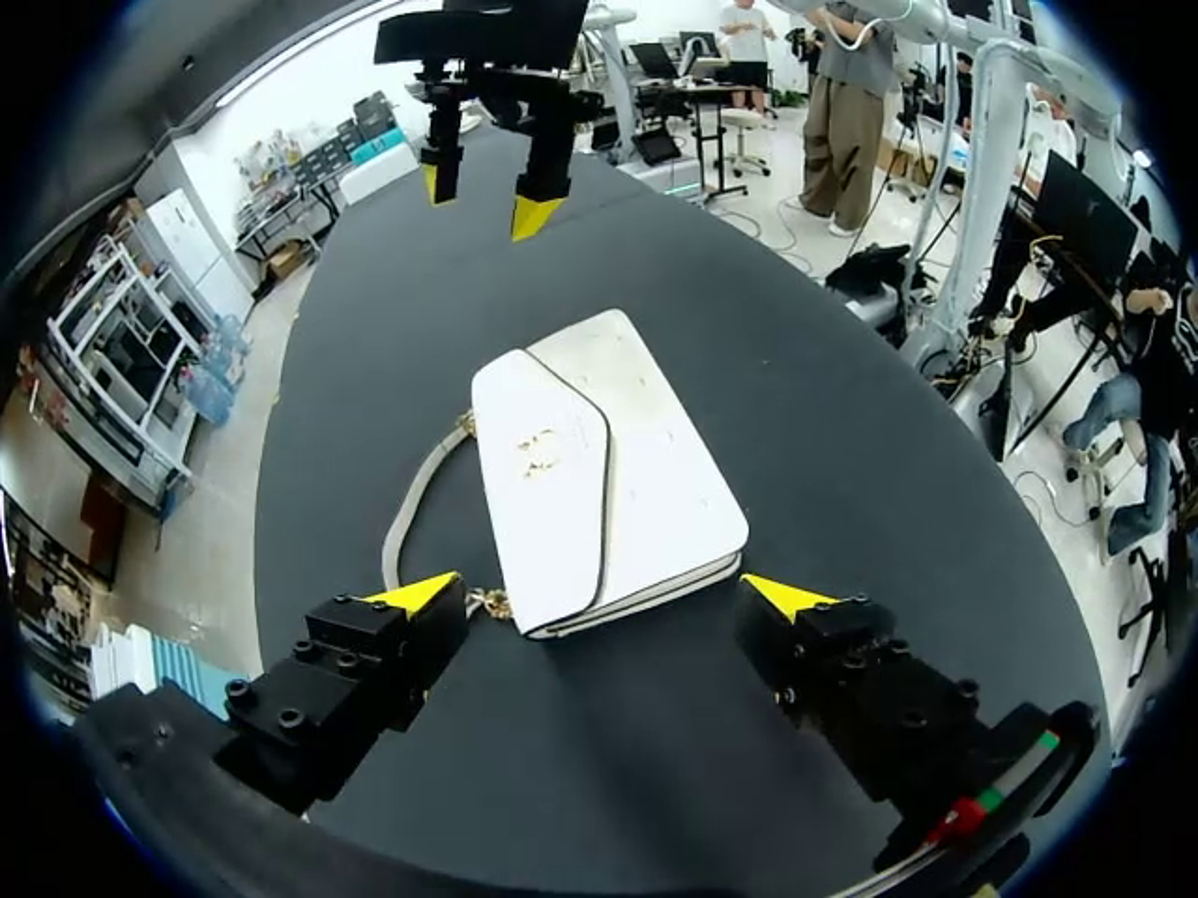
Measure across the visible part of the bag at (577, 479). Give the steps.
Physical size ≈ 13.4 cm
Opposite edges: (489, 515), (696, 432)
Apparent size = √((696 - 489)² + (515 - 432)²) = 223 px
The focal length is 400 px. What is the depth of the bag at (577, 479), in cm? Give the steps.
Distance = focal length × physical size / apparent size = 400 × 13.4 / 223 = 24.0 cm
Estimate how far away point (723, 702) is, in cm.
19.2
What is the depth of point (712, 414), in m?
0.299
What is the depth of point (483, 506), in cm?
29.6
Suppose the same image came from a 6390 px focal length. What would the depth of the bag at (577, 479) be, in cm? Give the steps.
Distance = focal length × physical size / apparent size = 6390 × 13.4 / 223 = 384.0 cm
